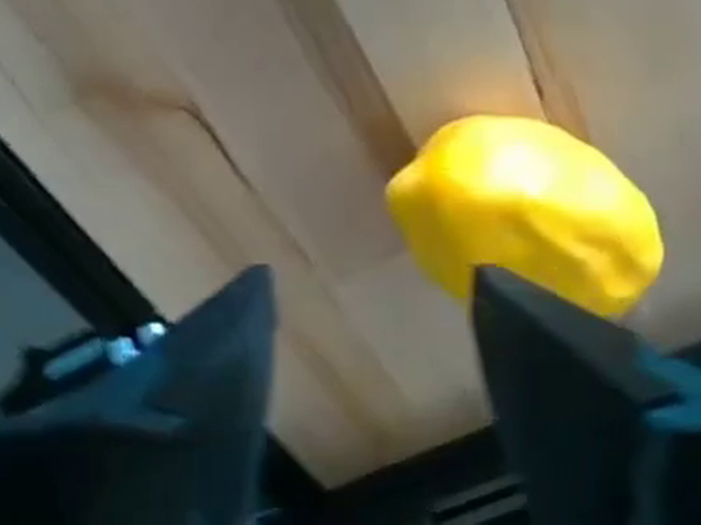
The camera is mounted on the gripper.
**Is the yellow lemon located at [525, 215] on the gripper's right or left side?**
The yellow lemon located at [525, 215]? right.

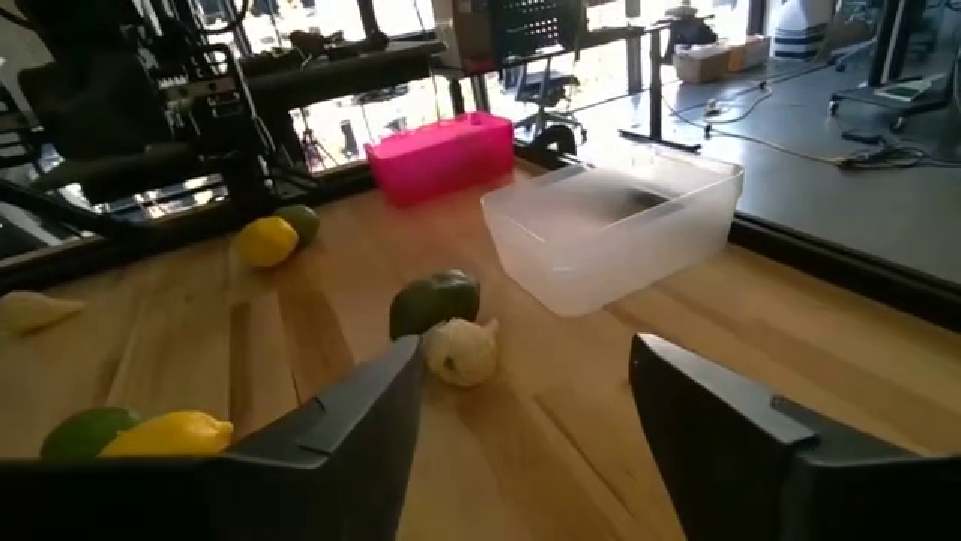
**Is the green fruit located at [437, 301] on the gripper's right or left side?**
The green fruit located at [437, 301]? left.

